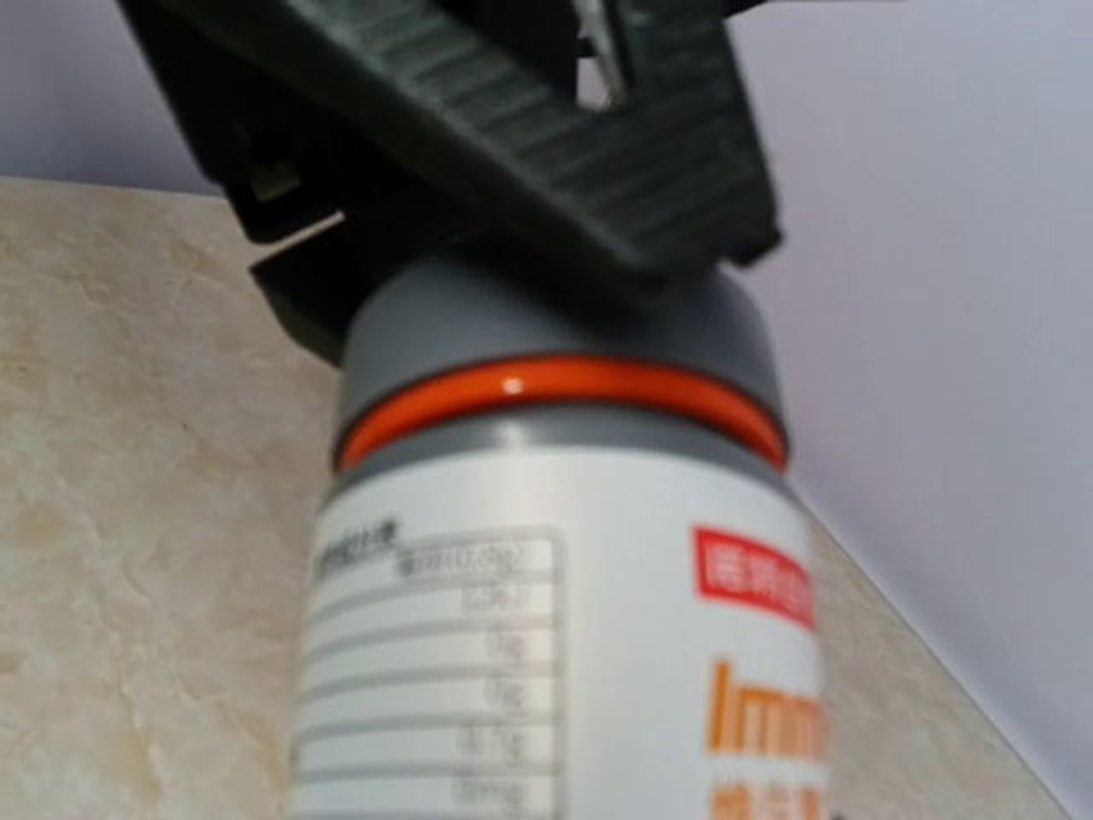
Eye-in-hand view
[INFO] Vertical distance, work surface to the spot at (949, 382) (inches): 5.7
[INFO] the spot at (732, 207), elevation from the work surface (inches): 11.8
